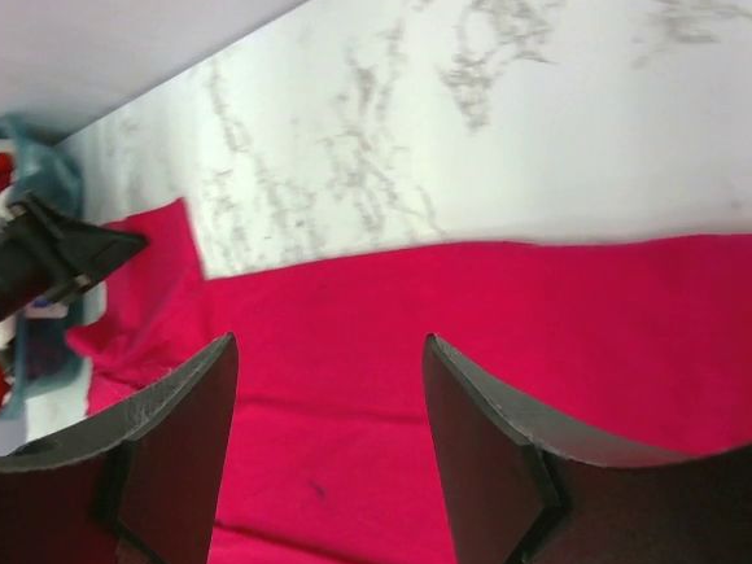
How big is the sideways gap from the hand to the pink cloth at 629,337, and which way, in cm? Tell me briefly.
For the pink cloth at 629,337: 14.8 centimetres right.
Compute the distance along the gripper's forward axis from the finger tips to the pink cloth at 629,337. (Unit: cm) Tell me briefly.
Estimated 5.8 centimetres.
